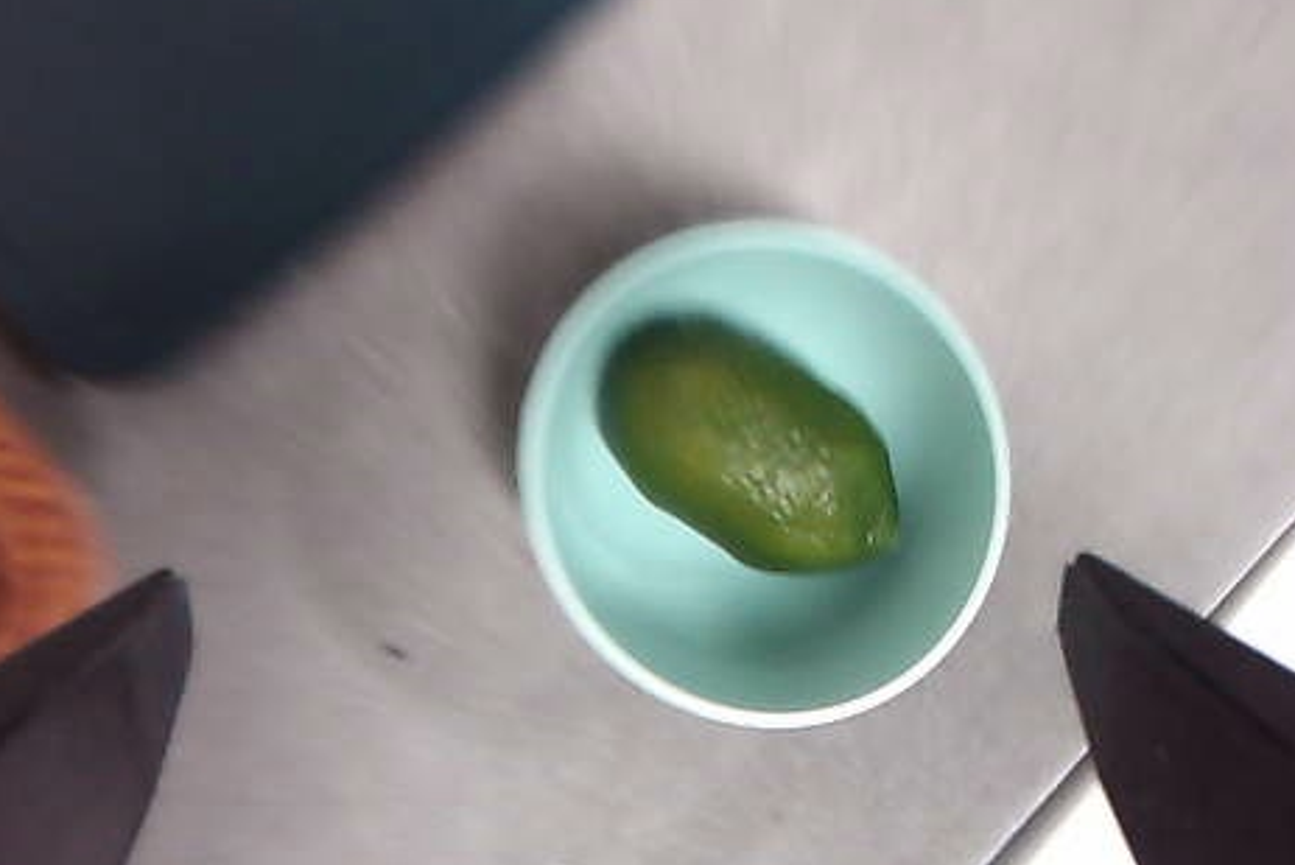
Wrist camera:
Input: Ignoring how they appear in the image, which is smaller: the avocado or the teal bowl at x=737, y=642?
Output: the avocado
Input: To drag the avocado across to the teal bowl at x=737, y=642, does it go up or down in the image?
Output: down
